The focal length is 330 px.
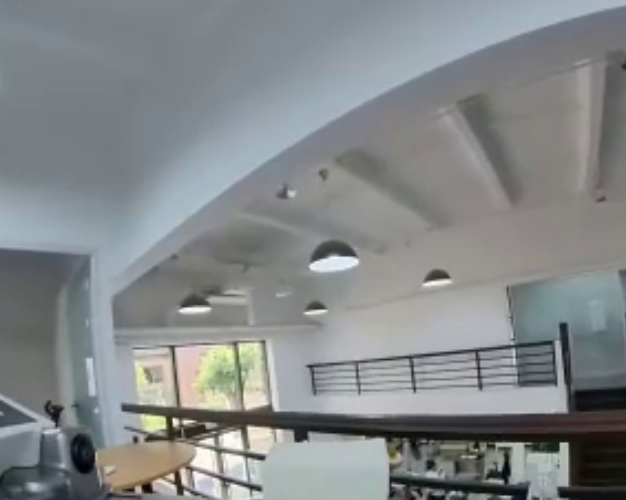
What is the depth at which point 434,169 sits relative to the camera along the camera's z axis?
459.5cm

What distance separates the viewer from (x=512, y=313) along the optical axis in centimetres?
580.5

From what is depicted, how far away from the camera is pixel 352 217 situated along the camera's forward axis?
219.43 inches

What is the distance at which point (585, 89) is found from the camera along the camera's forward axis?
284.3 cm

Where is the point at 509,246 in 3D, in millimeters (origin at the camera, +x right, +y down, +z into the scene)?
(3567, -203, 5662)

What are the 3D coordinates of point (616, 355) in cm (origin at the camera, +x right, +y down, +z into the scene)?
(564.0, 159.1, 464.8)

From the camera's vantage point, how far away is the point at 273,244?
245.48 inches

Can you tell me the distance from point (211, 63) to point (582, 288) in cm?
674.8

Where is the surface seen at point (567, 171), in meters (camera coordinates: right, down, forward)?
(3.824, -1.412, 4.504)

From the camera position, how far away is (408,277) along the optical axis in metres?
6.553

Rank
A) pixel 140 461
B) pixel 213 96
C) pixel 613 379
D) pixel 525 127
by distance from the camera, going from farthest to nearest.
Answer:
pixel 613 379
pixel 525 127
pixel 213 96
pixel 140 461

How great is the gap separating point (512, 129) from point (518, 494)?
4245 millimetres

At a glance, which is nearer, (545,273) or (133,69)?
(133,69)

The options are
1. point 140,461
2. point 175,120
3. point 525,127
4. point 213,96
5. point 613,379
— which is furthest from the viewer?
point 613,379

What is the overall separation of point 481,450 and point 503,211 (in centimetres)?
479.4

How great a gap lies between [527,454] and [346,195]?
225.22 inches

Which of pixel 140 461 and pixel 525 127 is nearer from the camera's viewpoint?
pixel 140 461

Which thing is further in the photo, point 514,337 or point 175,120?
point 514,337

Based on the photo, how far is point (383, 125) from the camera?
1363mm

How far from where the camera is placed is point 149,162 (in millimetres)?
2616

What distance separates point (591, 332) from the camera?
500.6 centimetres

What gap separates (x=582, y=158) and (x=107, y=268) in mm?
5963

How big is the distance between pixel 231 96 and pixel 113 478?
2.111 meters
